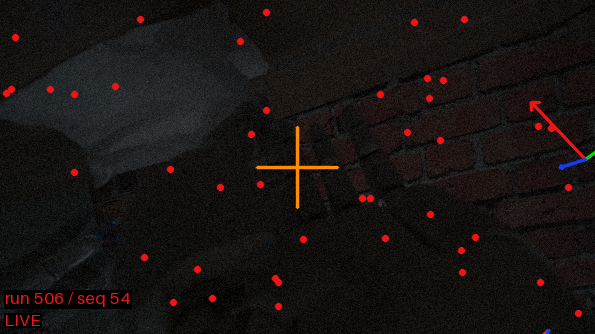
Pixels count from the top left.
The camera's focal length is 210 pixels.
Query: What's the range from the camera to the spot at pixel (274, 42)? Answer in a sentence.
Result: It's about 18.1 centimeters away.
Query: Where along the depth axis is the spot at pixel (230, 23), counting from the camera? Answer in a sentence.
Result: The depth is 13.5 centimeters.
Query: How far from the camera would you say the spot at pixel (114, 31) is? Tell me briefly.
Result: Roughly 12.2 centimeters.
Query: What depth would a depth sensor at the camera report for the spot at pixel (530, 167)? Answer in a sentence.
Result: It's roughly 42.0 centimeters from the lens.
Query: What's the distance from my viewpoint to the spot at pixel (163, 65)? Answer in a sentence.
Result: It's roughly 13.6 centimeters from the lens.
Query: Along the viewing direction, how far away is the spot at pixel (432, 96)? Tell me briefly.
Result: Estimated at 43.9 centimeters.
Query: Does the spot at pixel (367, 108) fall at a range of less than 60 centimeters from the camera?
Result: Yep
